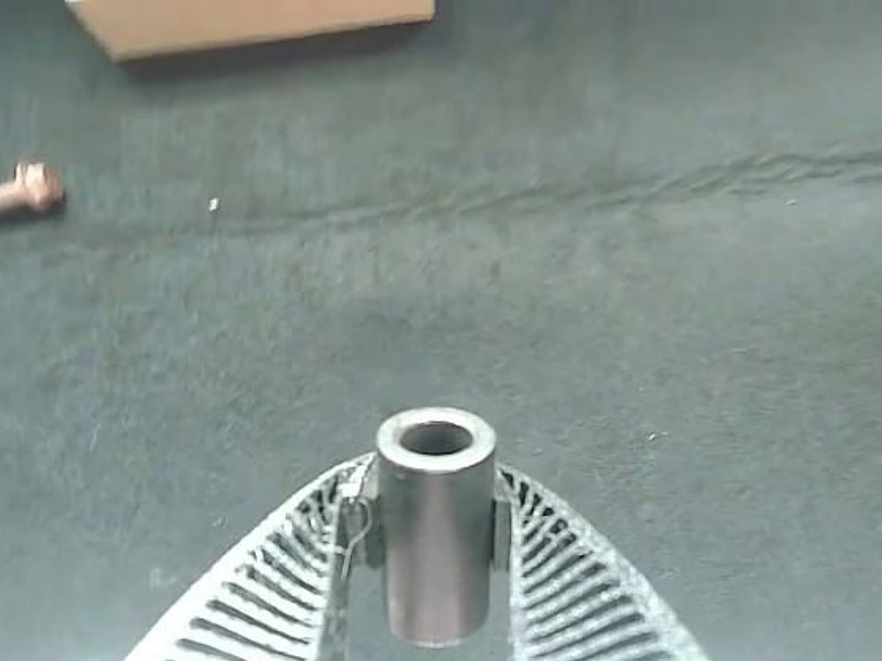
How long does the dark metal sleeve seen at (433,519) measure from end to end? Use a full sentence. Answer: The span of the dark metal sleeve seen at (433,519) along its longest direction is 4.3 cm.
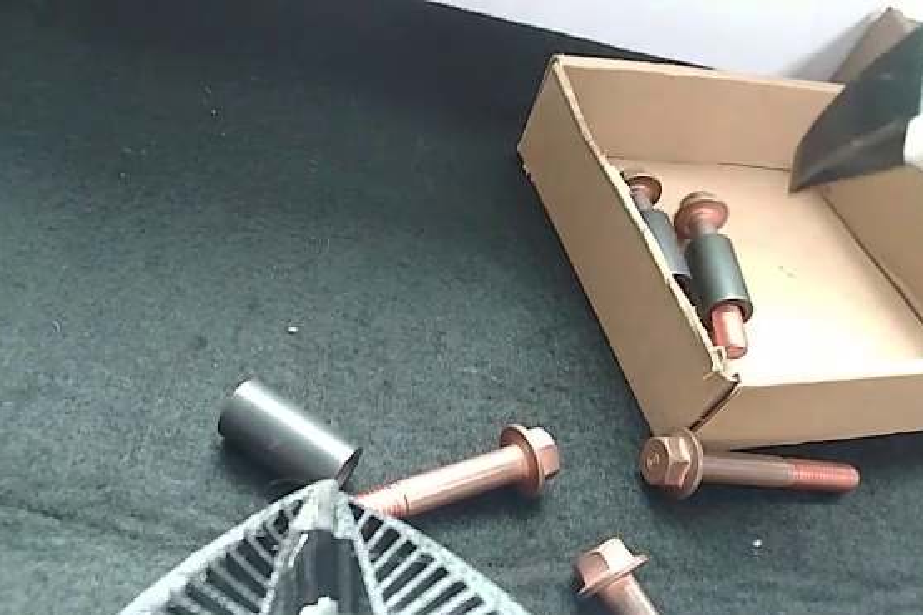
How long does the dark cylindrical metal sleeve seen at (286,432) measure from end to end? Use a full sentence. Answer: The span of the dark cylindrical metal sleeve seen at (286,432) along its longest direction is 3.4 cm.
